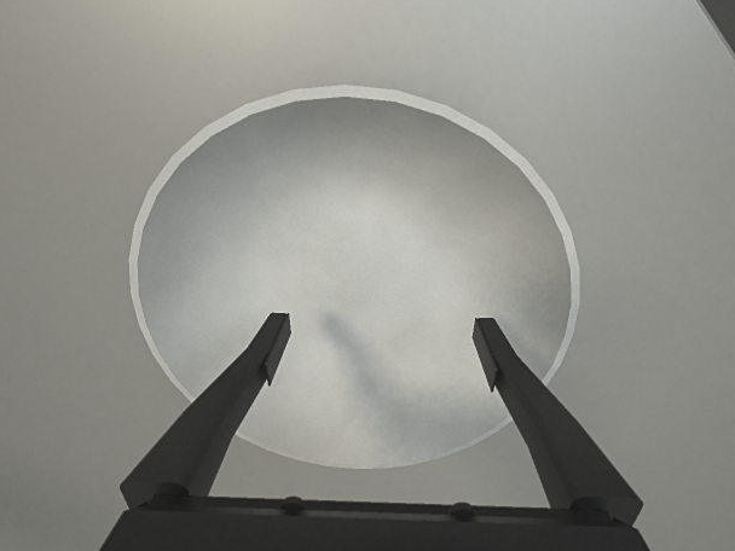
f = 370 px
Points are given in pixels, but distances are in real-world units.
I'm wondering how far pixel (358, 272) is from pixel (294, 358).

approx 6.0 centimetres

I'm wondering how far the bowl at pixel (354, 271) is from pixel (659, 178).

approx 13.3 centimetres

I'm wondering how far pixel (313, 424) is from pixel (628, 178).

approx 18.4 centimetres

